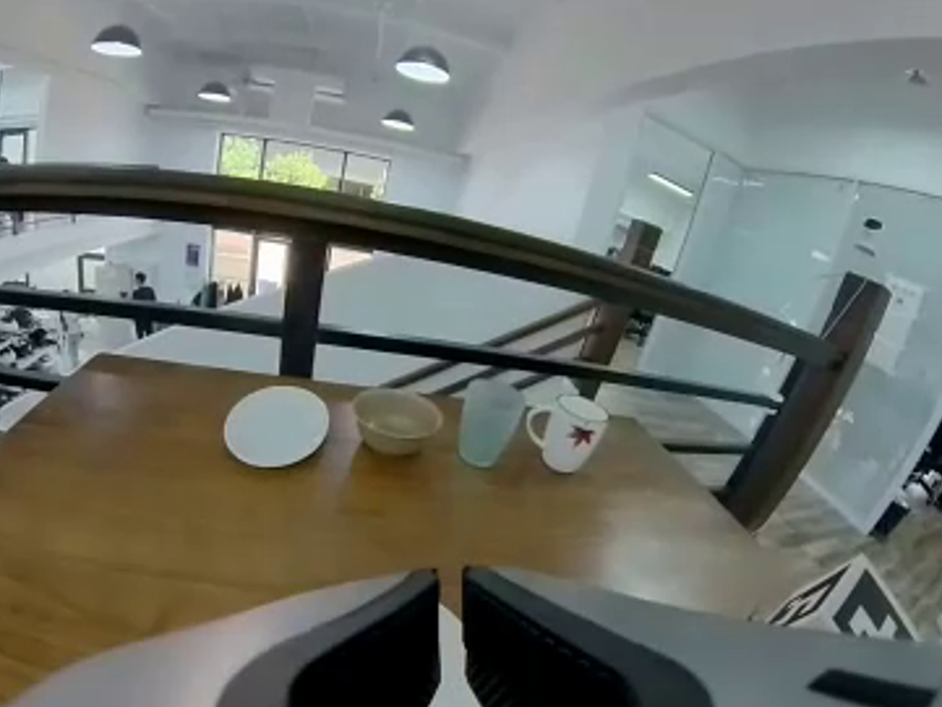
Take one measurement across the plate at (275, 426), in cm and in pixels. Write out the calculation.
Physical size ≈ 12.5 cm
Opposite edges: (225, 427), (327, 427)
Size in pixels = 327 − 225 = 102 px
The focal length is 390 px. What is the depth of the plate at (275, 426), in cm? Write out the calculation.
Depth = focal length × physical size ÷ size in pixels = 390 × 12.5 ÷ 102 = 47.8 cm
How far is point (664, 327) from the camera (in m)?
3.725
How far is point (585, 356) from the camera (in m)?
2.432
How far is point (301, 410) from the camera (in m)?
0.507
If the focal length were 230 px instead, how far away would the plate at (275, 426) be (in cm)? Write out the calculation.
Depth = focal length × physical size ÷ size in pixels = 230 × 12.5 ÷ 102 = 28.2 cm
